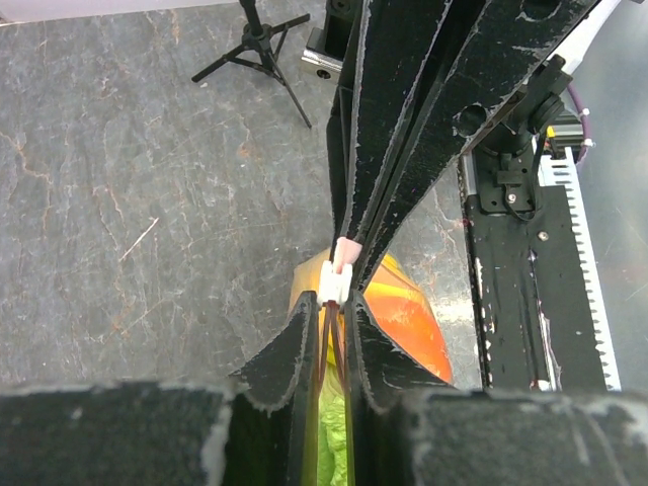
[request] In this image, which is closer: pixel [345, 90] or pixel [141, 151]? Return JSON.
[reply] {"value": "pixel [345, 90]"}
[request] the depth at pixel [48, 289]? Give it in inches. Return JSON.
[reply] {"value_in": 20.9}
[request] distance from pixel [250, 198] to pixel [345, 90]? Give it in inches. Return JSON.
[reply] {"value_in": 15.5}
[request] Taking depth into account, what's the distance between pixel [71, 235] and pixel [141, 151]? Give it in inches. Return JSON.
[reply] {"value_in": 5.4}
